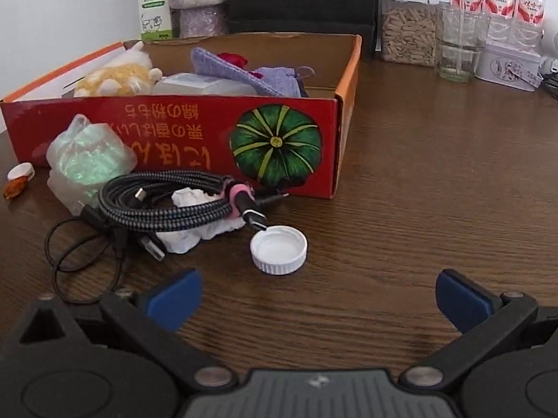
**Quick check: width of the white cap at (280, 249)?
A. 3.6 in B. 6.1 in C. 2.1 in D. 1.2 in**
D

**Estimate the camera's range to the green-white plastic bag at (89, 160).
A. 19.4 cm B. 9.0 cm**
A

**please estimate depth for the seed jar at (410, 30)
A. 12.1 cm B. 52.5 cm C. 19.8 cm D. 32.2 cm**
B

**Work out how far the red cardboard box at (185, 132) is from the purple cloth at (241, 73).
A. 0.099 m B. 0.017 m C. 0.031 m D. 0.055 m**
D

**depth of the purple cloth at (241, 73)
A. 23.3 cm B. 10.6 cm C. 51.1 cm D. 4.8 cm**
A

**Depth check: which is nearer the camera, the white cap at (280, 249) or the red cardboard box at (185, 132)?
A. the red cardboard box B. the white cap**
B

